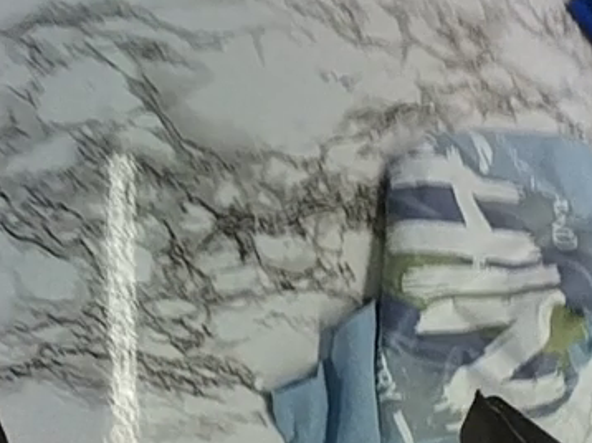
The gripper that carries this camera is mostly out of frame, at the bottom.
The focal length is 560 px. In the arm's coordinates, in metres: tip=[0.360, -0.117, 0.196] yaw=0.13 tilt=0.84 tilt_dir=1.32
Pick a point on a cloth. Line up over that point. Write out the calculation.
Cloth: pixel (518, 273)
Spot straight below the gripper: (91, 375)
Gap right in the picture ≈ 0.242 m
Gap up in the picture ≈ 0.047 m
Picture right, in the arm's axes = (cos(yaw), sin(yaw)) = (cos(0.13), sin(0.13)) = (0.992, 0.130)
Picture up, in the arm's axes = (-sin(yaw), cos(yaw)) = (-0.130, 0.992)
Move = gap right × picture right + gap up × picture up = 0.242 × (0.992, 0.130) + 0.047 × (-0.130, 0.992) = (0.234, 0.078) m
Goal = tip + move = (0.360, -0.117) + (0.234, 0.078) = (0.594, -0.039) m
Length of the move = √(0.234² + 0.078²) = 0.247 m
Lined up already (within 0.02 m)? 0.247 ≥ 0.02, so no
